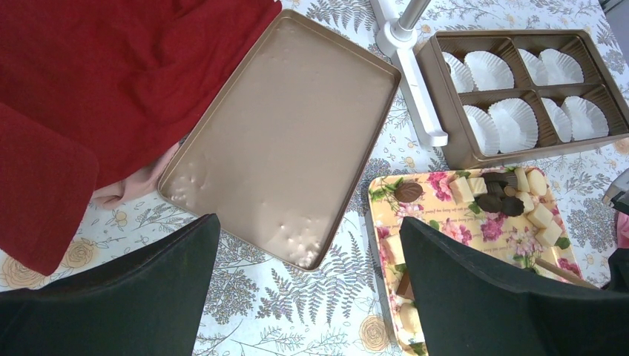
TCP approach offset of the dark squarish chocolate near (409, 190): 17.6 cm
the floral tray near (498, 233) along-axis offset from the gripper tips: 14.5 cm
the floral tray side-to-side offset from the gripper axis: 25.5 cm right
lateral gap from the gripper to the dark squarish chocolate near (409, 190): 12.4 cm right
